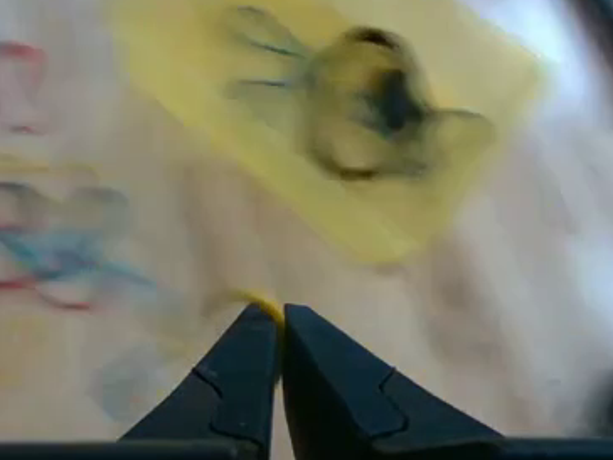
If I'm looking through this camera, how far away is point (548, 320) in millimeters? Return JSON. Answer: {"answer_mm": 391}
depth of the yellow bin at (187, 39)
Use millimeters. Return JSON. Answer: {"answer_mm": 409}
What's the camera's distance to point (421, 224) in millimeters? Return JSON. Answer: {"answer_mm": 395}
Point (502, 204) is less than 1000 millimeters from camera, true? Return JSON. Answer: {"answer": true}
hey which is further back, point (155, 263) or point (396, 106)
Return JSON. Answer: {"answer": "point (396, 106)"}
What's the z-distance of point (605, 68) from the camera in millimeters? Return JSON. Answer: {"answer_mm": 504}
